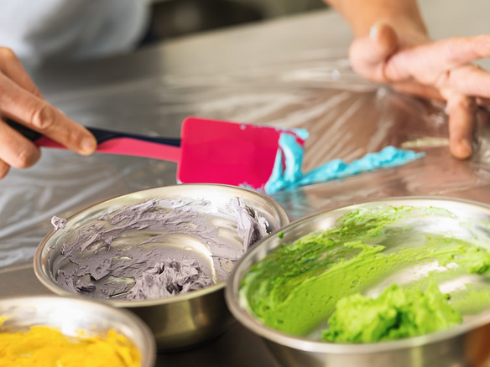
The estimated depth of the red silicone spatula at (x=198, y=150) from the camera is 673mm.
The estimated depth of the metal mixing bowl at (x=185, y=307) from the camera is 472mm.
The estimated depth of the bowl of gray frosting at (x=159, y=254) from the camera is 577mm.
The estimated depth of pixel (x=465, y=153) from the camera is 669mm.
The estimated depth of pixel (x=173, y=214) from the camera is 580mm.
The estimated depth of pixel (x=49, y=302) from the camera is 477mm.
